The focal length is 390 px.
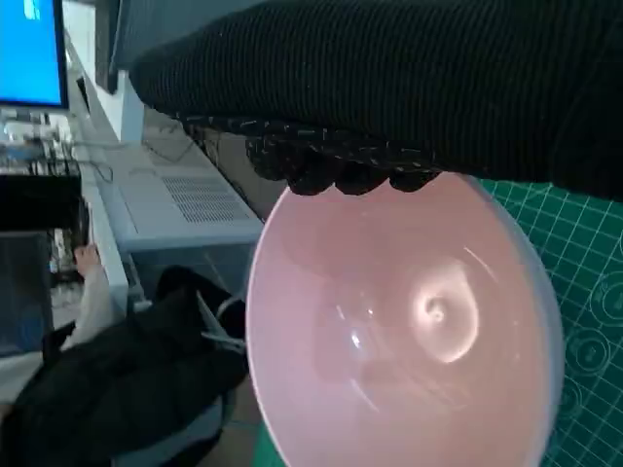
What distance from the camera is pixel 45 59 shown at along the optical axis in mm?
895

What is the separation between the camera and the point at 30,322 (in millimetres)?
1592

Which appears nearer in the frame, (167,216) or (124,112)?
(124,112)

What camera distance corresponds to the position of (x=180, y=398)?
98.4 cm

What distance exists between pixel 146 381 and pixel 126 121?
64.3 cm

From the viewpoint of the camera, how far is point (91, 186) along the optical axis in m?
1.641

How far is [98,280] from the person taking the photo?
3.843ft

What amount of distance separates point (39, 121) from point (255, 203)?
241.4 cm

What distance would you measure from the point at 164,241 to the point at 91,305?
424 millimetres

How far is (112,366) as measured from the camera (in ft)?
3.285

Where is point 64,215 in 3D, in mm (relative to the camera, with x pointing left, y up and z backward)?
(1060, 71, -1681)

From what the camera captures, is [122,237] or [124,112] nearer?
[124,112]

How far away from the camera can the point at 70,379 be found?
976mm

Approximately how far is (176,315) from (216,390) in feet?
0.787

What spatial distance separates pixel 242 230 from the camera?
1.717 meters

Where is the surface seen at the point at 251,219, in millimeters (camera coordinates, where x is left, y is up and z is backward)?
(274, 59, -1832)

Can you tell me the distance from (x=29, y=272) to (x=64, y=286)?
19.1 cm

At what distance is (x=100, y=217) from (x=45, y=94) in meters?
0.627

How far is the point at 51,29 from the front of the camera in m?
0.881

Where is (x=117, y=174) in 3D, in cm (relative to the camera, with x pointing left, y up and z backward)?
(91.6, 27.3, -185.1)
